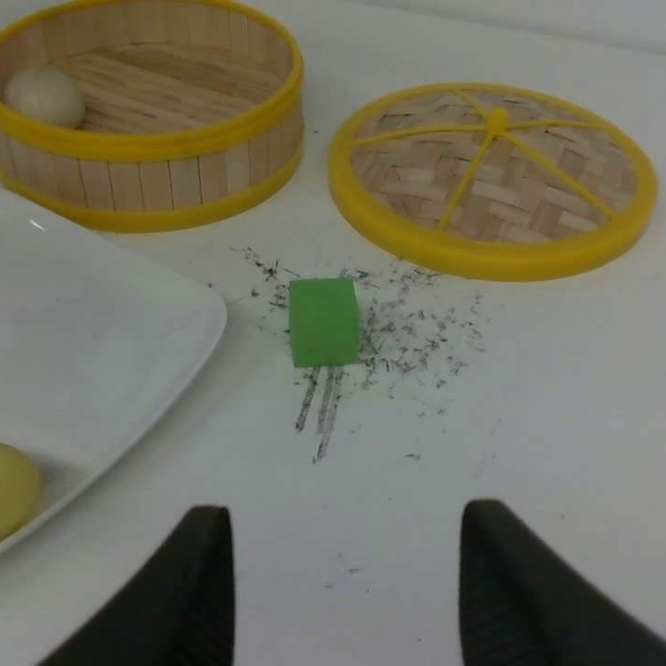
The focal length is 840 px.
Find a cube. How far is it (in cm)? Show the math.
Pixel: (323, 299)
Edges: (323, 279), (326, 365)
Span in pixels = √((326 − 323)² + (365 − 279)²) = 86 px
Real span ≈ 4.6 cm
Depth = focal length × real span ÷ span in pixels = 840 × 4.6 ÷ 86 = 44.9 cm
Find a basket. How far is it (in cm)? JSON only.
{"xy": [178, 154], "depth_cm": 50.4}
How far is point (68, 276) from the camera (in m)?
0.495
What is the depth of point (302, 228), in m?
0.546
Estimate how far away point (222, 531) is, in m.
0.108
